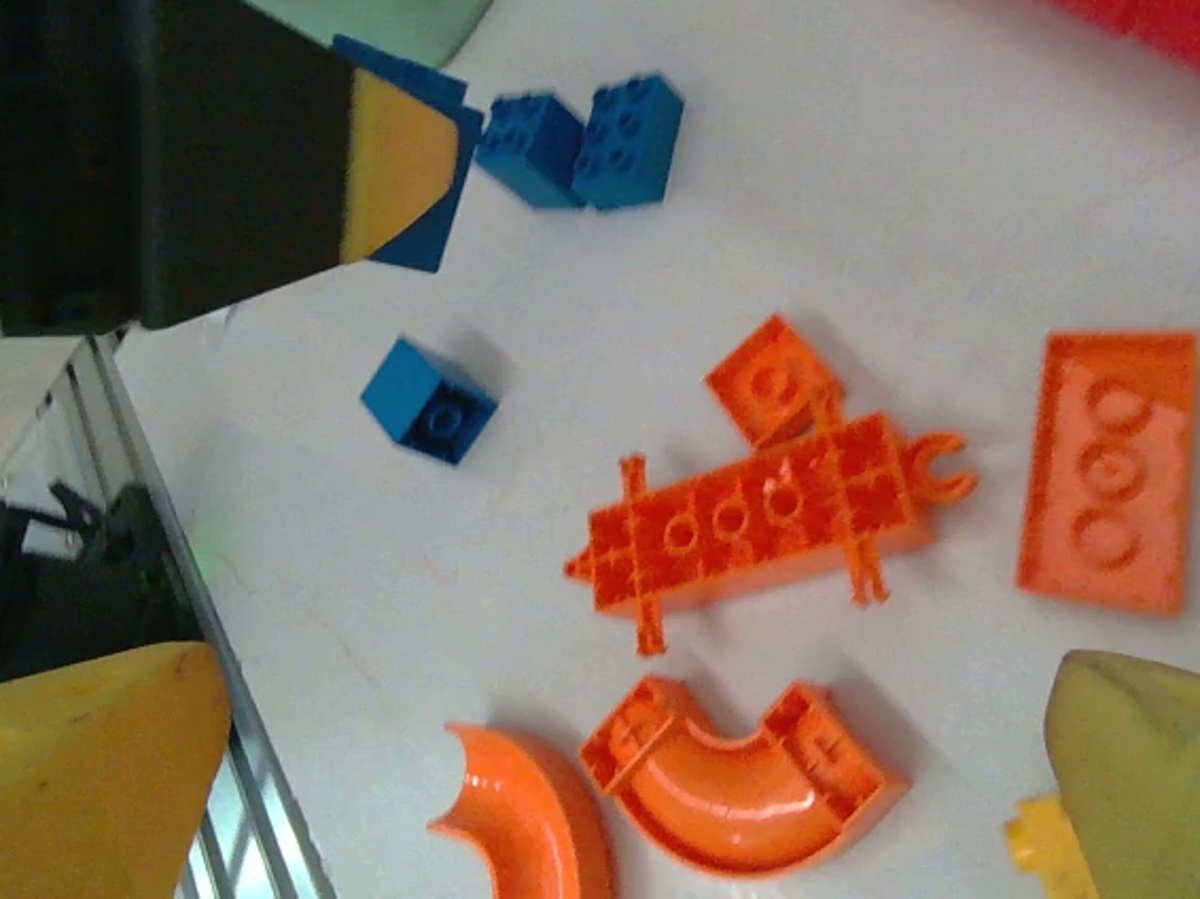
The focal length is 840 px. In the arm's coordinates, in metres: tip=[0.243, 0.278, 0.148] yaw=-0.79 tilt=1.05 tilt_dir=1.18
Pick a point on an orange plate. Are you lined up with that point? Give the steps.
Orange plate: at (1107, 501)
Spot straight below the gripper: (960, 747)
Error right in the image ≈ 0.044 m
Error up in the image ≈ 0.050 m
Image right, in the arm's axes = (cos(yaw), sin(yaw)) = (cos(-0.79), sin(-0.79)) = (0.704, -0.710)
Image up, in the arm's axes = (-sin(yaw), cos(yaw)) = (0.710, 0.704)
Move = error right × image right + error up × image up = 0.044 × (0.704, -0.710) + 0.050 × (0.710, 0.704) = (0.066, 0.004) m
New position = tip + move = (0.243, 0.278) + (0.066, 0.004) = (0.309, 0.282) m
Length of the move = √(0.066² + 0.004²) = 0.066 m
Lined up (within 0.02 m)? 0.066 ≥ 0.02, so no
